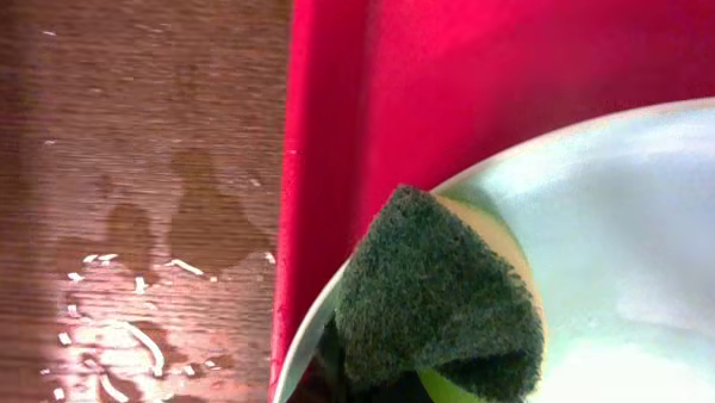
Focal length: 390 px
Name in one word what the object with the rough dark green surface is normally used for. Cleaning
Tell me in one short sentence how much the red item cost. The photo can't show what the red item cost.
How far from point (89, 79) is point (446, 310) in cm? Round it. 11 cm.
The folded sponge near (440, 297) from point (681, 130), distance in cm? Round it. 6 cm.
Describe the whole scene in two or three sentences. A pale, rounded dish sits on a red surface, with a dark green scrubbing pad at its edge. To the left is a brown wood-grain surface with wet patches and scattered small white bits.
